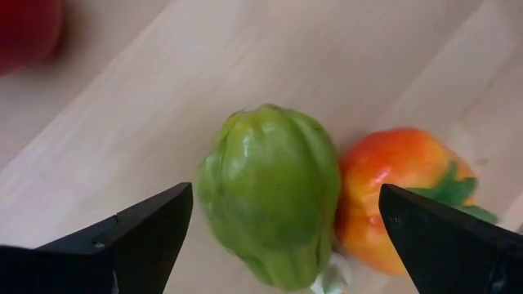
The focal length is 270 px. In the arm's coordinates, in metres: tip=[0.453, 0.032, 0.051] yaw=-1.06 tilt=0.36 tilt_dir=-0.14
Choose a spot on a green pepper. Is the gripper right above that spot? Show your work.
Green pepper: at (270, 204)
Where the gripper would land: (286, 194)
Error right in the image: about -0.007 m
Error up in the image: about -0.004 m
Image right, in the arm's axes = (cos(yaw), sin(yaw)) = (cos(-1.06), sin(-1.06)) = (0.489, -0.872)
Image up, in the arm's axes = (-sin(yaw), cos(yaw)) = (0.872, 0.489)
Move = error right * image right + error up * image up = -0.007 * (0.489, -0.872) + (-0.004) * (0.872, 0.489) = (-0.007, 0.004) m
Goal = tip + move = (0.453, 0.032) + (-0.007, 0.004) = (0.446, 0.036) m
Length of the move = sqrt((-0.007)^2 + 0.004^2) = 0.008 m
Lined up (within 0.02 m)? 0.008 < 0.02, so yes
